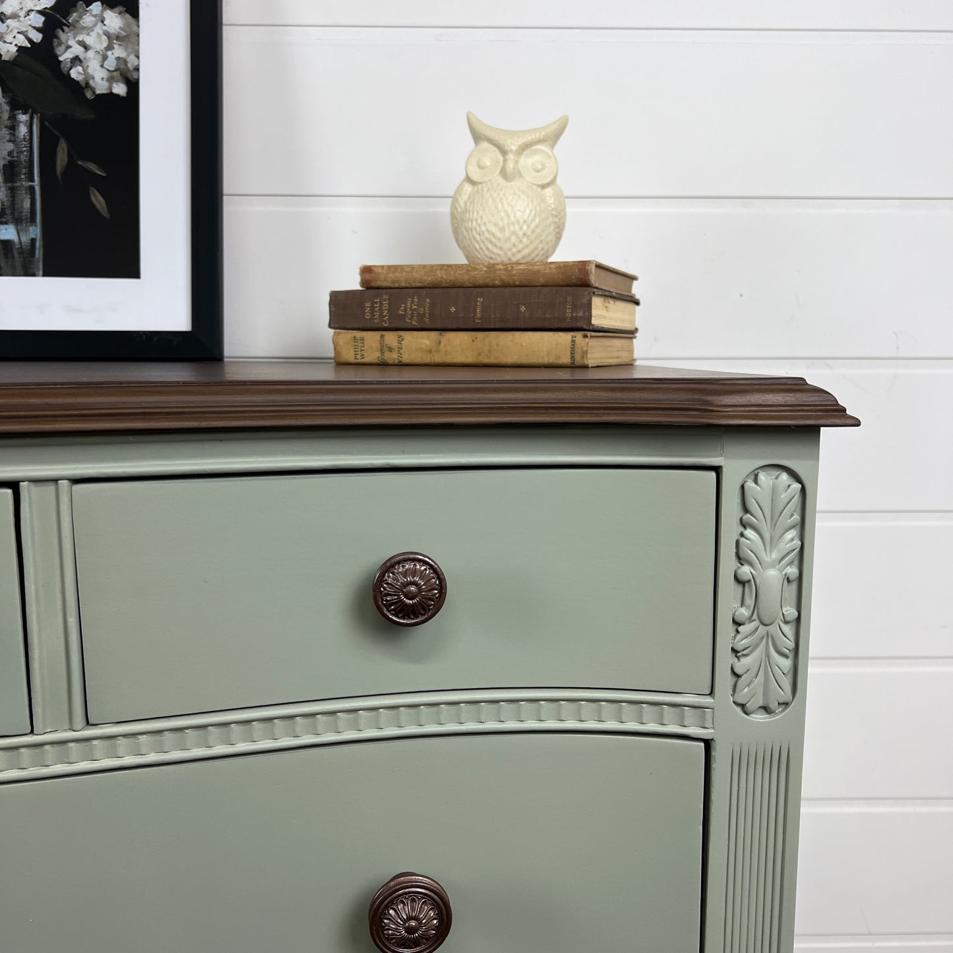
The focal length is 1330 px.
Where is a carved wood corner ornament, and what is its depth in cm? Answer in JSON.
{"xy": [767, 593], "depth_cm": 82.8}
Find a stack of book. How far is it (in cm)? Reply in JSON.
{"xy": [486, 316], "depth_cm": 95.6}
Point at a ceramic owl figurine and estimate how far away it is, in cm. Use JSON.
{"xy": [509, 194], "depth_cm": 103.4}
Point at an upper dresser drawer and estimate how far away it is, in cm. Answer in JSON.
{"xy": [326, 550], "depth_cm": 81.1}
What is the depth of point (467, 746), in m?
0.840
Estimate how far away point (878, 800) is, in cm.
131.2
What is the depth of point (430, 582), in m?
0.806
